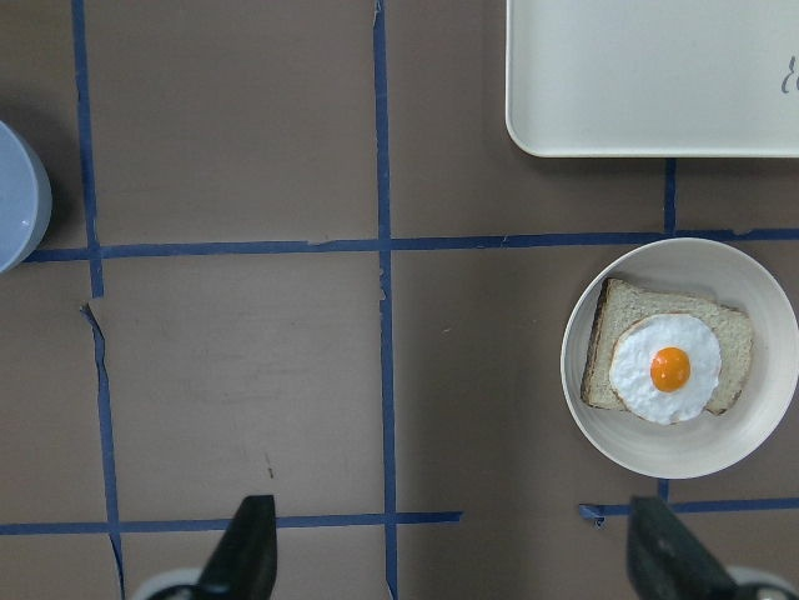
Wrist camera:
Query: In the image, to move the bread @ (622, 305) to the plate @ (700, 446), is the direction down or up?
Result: Down
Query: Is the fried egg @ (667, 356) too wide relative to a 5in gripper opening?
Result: No
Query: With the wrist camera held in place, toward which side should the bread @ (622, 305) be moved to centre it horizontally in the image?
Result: Left
